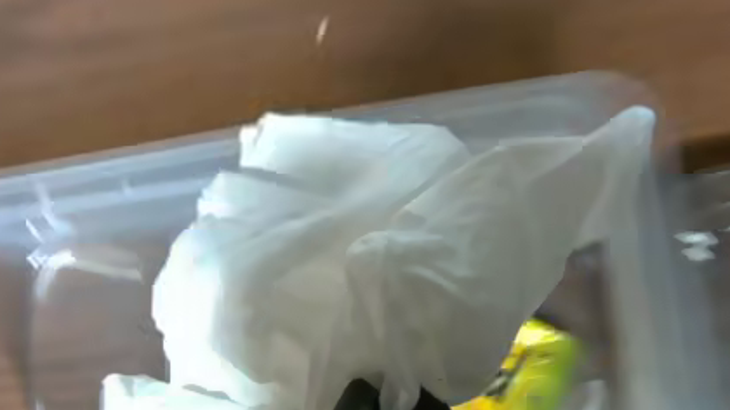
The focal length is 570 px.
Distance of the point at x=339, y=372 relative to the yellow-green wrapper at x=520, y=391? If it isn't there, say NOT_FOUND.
14.2cm

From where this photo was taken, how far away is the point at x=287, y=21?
29.3cm

